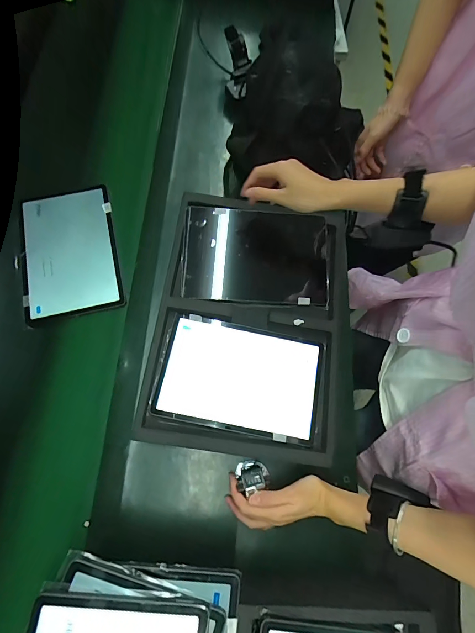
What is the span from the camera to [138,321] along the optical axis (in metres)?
0.545

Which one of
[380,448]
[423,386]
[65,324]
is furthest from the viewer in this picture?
[65,324]

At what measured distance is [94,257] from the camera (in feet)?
1.969

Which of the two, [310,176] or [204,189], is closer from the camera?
[310,176]

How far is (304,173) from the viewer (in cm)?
43.5

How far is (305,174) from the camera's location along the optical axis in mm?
433

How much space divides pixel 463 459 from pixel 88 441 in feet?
1.714

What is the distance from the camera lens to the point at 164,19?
0.883m

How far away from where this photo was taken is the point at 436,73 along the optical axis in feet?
1.776

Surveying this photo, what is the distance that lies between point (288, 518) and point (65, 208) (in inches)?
26.36

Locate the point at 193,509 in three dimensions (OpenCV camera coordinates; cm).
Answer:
(-6.5, 28.0, 46.2)

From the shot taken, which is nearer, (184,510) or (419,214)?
(419,214)

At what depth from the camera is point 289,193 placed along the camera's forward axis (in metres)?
0.443

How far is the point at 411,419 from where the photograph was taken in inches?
15.73

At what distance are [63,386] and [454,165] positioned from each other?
845mm

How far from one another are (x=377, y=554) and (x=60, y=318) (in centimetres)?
61.4

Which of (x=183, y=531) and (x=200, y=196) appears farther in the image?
(x=200, y=196)

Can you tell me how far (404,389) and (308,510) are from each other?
0.201m

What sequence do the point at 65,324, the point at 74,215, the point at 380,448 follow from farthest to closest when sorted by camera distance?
the point at 74,215 > the point at 65,324 > the point at 380,448

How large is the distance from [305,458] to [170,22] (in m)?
1.134

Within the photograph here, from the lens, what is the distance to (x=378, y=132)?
1.995 ft

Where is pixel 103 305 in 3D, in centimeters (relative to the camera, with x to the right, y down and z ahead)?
(-23.5, -2.0, 56.0)

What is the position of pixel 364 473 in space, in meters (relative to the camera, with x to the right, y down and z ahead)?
(0.211, 0.259, 0.528)
